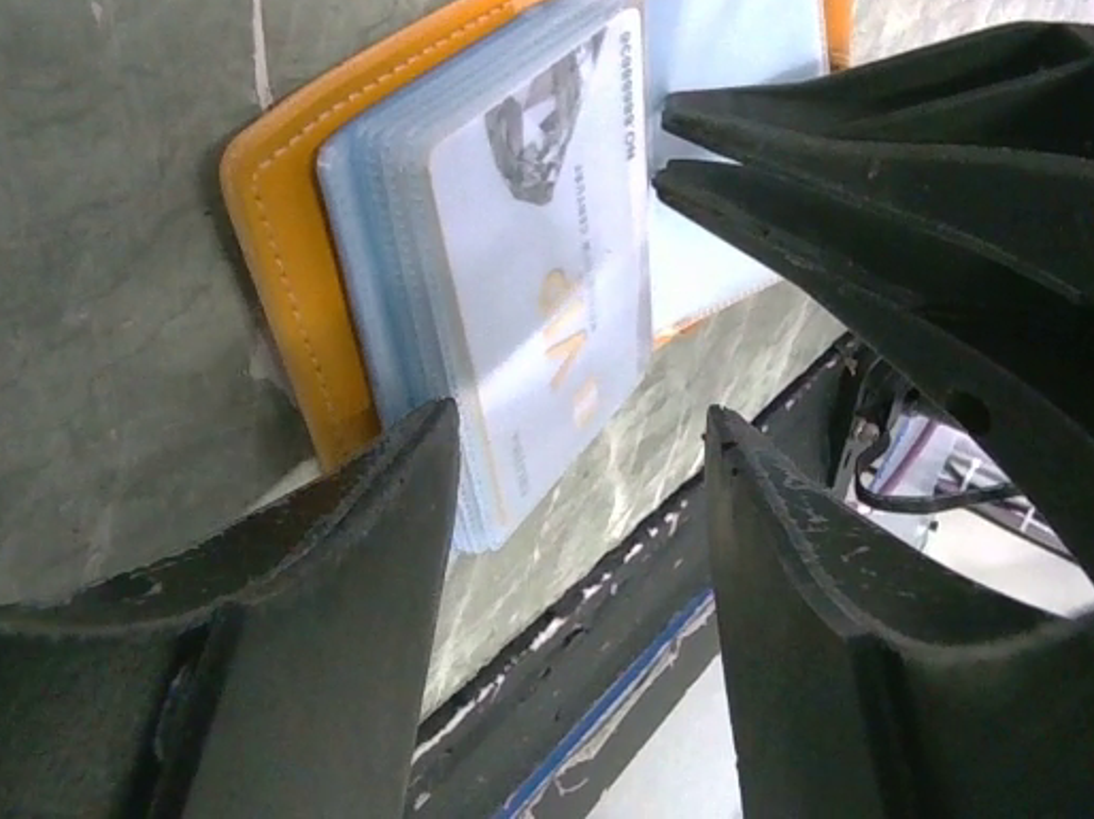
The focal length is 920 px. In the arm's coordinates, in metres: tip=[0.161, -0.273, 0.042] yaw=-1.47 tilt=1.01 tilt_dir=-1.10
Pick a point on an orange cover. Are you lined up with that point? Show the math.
Orange cover: pixel (271, 158)
Where the gripper would land, going straight down: (499, 385)
Offset right in the picture ≈ -0.027 m
Offset up in the picture ≈ 0.049 m
Picture right, in the arm's axes = (cos(yaw), sin(yaw)) = (cos(-1.47), sin(-1.47)) = (0.101, -0.995)
Picture up, in the arm's axes = (-sin(yaw), cos(yaw)) = (0.995, 0.101)
Move = offset right × picture right + offset up × picture up = -0.027 × (0.101, -0.995) + 0.049 × (0.995, 0.101) = (0.046, 0.032) m
New position = tip + move = (0.161, -0.273) + (0.046, 0.032) = (0.207, -0.241) m
Distance to move = √(0.046² + 0.032²) = 0.056 m
Lined up (within 0.02 m)? 0.056 ≥ 0.02, so no
